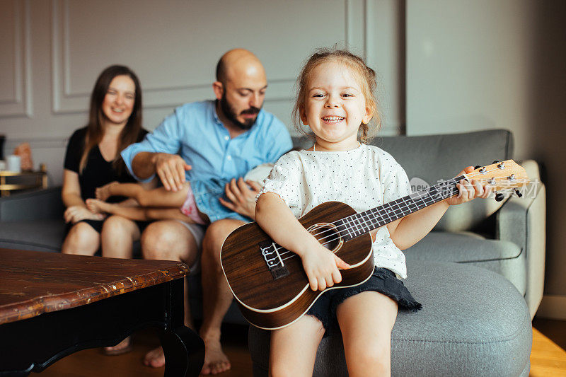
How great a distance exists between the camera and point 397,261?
101cm

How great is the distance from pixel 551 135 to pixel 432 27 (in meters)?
0.71

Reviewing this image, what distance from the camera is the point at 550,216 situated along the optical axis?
6.81ft

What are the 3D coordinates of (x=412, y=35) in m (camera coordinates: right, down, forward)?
(0.61, -0.72, 2.21)

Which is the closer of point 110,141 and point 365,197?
point 365,197

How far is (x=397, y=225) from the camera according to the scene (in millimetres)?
1067

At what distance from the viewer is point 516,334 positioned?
899mm

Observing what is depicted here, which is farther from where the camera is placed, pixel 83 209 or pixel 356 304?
pixel 83 209

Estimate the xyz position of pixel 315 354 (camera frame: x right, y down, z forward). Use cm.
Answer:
(6, 31, 88)

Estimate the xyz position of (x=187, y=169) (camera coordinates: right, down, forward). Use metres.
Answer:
(-0.32, -0.06, 1.56)

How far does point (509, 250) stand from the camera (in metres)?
1.45

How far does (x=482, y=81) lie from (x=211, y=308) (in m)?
1.57

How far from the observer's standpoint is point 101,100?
220 centimetres

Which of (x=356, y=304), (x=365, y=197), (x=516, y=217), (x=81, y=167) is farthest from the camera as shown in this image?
(x=81, y=167)

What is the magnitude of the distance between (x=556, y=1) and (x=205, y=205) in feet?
5.70

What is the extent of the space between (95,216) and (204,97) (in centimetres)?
111

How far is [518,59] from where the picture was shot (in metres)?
2.09

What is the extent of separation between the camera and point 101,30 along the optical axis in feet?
10.0

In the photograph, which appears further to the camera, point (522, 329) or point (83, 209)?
point (83, 209)

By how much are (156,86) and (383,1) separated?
1.41 meters

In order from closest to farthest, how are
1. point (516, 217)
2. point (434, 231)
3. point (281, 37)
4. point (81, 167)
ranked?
1. point (516, 217)
2. point (434, 231)
3. point (81, 167)
4. point (281, 37)

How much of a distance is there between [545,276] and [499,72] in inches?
37.0

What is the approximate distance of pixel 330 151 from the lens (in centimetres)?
108
